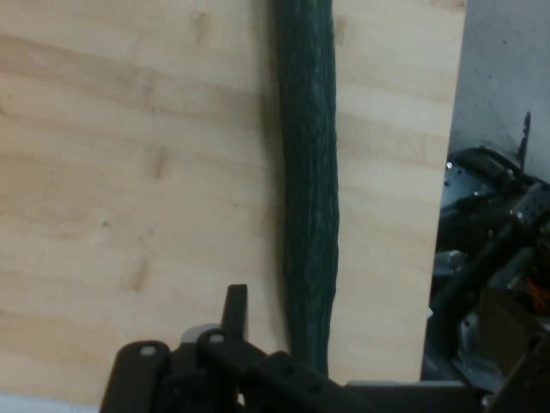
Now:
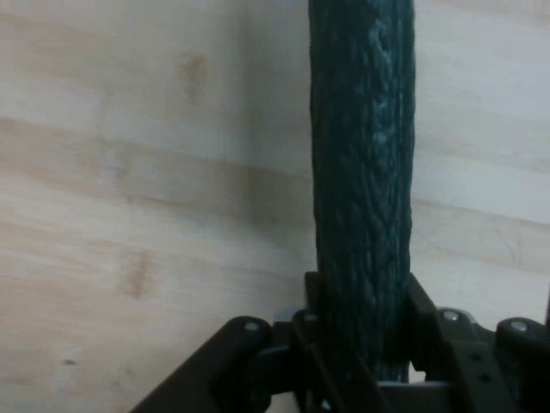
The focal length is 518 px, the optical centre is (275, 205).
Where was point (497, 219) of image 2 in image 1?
[407, 133]
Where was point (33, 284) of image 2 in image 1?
[82, 166]
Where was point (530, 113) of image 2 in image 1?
[428, 63]
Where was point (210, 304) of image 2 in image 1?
[210, 184]
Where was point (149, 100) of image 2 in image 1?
[168, 41]
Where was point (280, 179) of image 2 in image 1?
[260, 100]
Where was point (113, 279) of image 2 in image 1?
[141, 164]
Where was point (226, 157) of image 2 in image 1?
[222, 83]
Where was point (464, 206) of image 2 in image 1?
[385, 123]
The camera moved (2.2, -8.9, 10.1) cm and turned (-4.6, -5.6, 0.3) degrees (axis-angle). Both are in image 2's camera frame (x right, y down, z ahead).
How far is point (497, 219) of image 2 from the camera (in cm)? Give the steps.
Same point in image 1: (407, 133)
Lens distortion: small
Corrected for the turn = (407, 133) rotated by (4.6, 5.6, -0.3) degrees = (464, 86)
Shift in y = 86 - 219 = -133 px
Pixels from centre = 86 - 205 = -119 px
Depth = (focal length * move down - pixels from centre * move ahead) / shift = (518 * (-8.9) - (-119) * 10.1) / (-133) = (-4610.2 - (-1201.9)) / (-133) = -3408.3 / (-133) = 25.6 cm
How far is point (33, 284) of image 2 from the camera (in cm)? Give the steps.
Same point in image 1: (82, 166)
Lens distortion: small
Corrected for the turn = (82, 166) rotated by (4.6, 5.6, -0.3) degrees = (136, 127)
Shift in y = 127 - 284 = -157 px
Pixels from centre = 127 - 205 = -78 px
Depth = (focal length * move down - pixels from centre * move ahead) / shift = (518 * (-8.9) - (-78) * 10.1) / (-157) = (-4610.2 - (-787.8)) / (-157) = -3822.4 / (-157) = 24.3 cm
